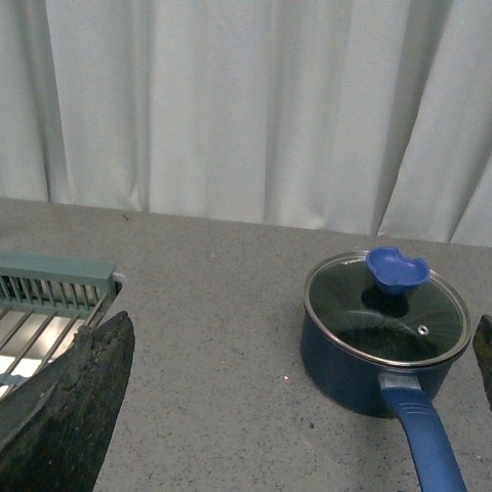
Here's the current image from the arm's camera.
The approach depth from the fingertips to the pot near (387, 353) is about 19.1 cm.
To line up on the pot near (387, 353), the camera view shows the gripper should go down.
